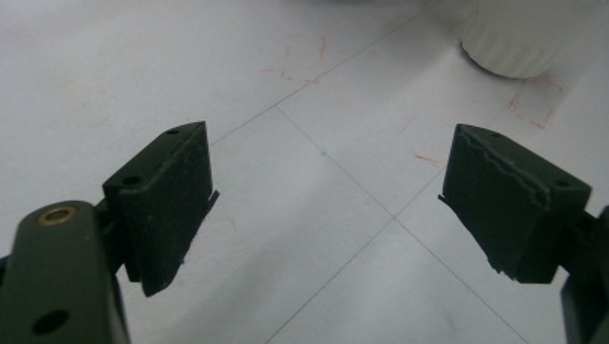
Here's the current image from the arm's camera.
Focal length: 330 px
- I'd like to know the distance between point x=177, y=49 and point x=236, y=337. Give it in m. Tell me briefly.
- Approximately 0.175 m.
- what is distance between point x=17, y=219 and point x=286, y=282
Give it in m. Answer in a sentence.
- The distance is about 0.125 m.
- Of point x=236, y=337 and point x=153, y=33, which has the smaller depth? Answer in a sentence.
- That's point x=236, y=337.
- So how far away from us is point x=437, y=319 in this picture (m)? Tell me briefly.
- Looks like 0.140 m.
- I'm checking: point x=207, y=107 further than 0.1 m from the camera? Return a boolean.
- True
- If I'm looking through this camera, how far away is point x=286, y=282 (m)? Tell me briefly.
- 0.143 m or so.
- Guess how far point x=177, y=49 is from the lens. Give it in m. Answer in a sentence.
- It's 0.211 m away.
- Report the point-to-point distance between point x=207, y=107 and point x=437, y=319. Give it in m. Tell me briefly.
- Roughly 0.159 m in a straight line.
